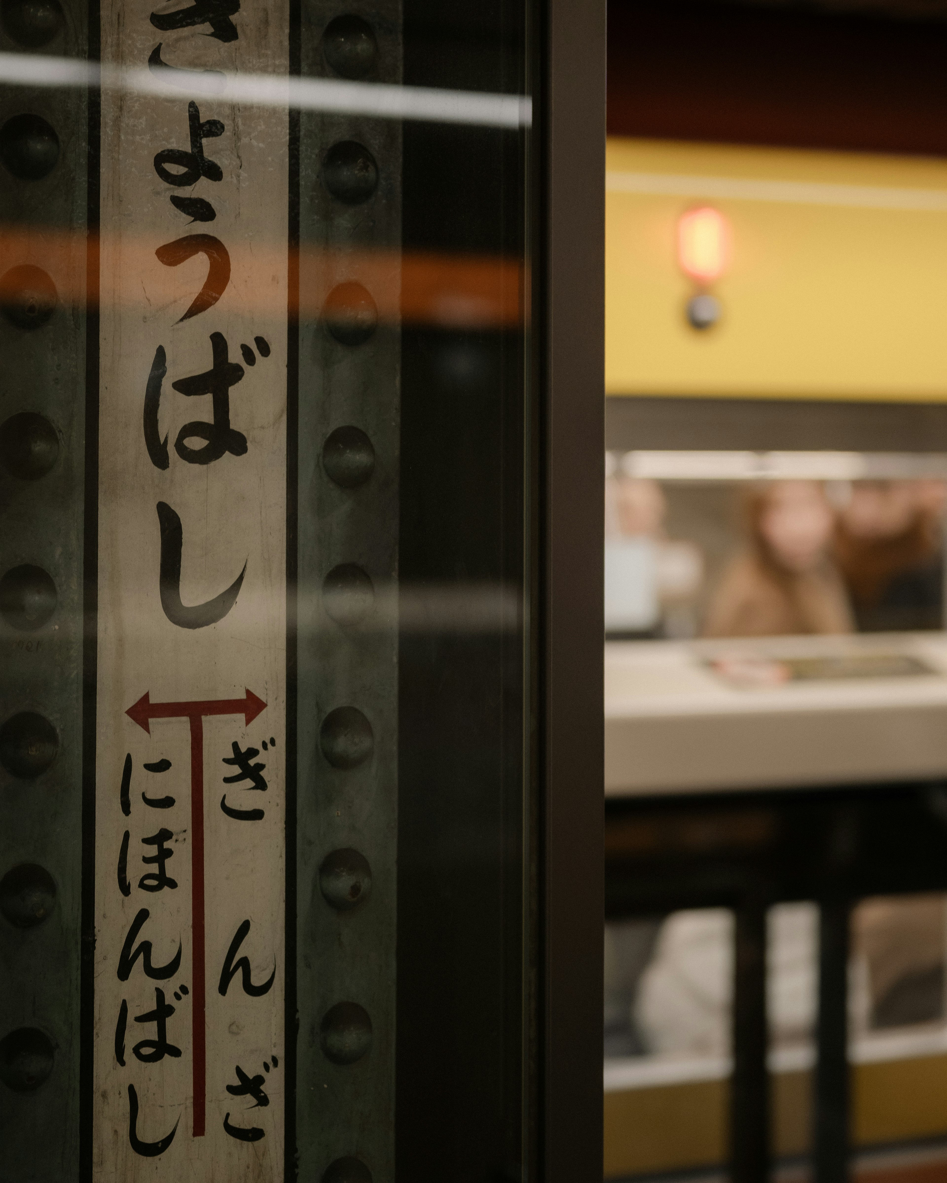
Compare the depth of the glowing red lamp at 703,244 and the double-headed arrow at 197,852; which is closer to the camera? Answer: the double-headed arrow
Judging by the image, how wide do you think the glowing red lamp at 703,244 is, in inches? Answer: 3.3 inches
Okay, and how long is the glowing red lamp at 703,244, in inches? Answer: 4.9 inches
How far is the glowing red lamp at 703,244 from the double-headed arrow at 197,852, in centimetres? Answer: 150.5 centimetres
